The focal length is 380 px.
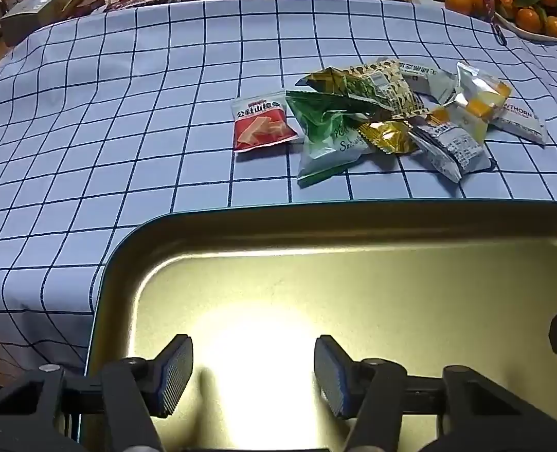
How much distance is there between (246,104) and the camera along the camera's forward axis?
314 mm

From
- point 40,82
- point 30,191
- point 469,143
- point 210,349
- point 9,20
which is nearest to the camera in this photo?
point 210,349

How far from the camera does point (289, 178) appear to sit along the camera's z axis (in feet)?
0.883

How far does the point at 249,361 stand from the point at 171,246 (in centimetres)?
8.0

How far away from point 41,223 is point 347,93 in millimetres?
256

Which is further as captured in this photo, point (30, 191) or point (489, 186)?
point (30, 191)

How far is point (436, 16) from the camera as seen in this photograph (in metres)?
0.392

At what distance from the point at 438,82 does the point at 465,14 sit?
0.230 metres

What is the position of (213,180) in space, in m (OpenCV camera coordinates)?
(-0.047, -0.034, 0.275)

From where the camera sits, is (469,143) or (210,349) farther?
(469,143)

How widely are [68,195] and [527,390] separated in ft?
1.149

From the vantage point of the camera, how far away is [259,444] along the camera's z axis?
0.156 m

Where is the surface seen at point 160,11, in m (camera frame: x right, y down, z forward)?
(-0.133, -0.255, 0.384)

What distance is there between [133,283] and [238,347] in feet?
0.225

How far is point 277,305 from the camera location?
7.76 inches

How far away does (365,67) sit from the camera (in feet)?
1.038

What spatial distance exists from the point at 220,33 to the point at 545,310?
1.327 ft

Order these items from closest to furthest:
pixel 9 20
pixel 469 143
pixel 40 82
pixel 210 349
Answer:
pixel 210 349 < pixel 469 143 < pixel 40 82 < pixel 9 20

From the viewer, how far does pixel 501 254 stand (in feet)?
0.688

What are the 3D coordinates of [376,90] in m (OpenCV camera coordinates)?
(0.077, -0.107, 0.280)

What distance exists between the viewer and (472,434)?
0.058 m

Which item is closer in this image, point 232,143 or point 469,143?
point 469,143

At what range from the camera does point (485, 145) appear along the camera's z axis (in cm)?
27.8
